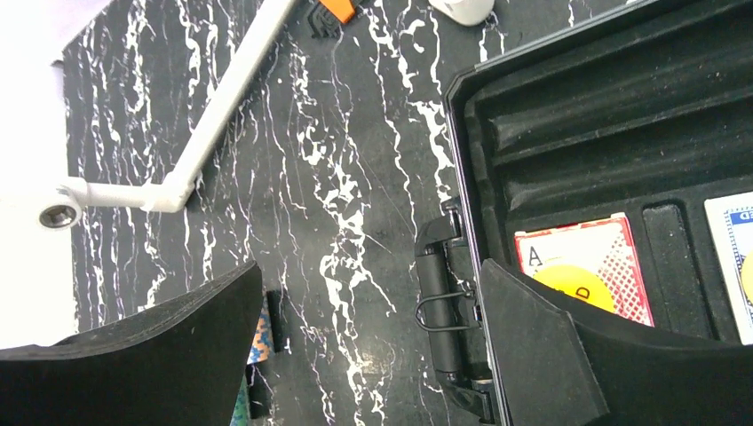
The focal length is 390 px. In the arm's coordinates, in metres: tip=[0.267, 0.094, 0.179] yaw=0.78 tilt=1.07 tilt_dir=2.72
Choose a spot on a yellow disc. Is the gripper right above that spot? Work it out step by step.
Yellow disc: at (568, 279)
Where the gripper would land: (494, 257)
Error right in the image ~ 0.055 m
Error up in the image ~ -0.012 m
Image right, in the arm's axes = (cos(yaw), sin(yaw)) = (cos(0.78), sin(0.78)) = (0.711, 0.703)
Image up, in the arm's axes = (-sin(yaw), cos(yaw)) = (-0.703, 0.711)
Move = error right * image right + error up * image up = 0.055 * (0.711, 0.703) + (-0.012) * (-0.703, 0.711) = (0.048, 0.030) m
Target = tip + move = (0.267, 0.094) + (0.048, 0.030) = (0.315, 0.124) m
Distance to move = sqrt(0.048**2 + 0.030**2) = 0.057 m
Lined up (within 0.02 m)? 0.057 >= 0.02, so no
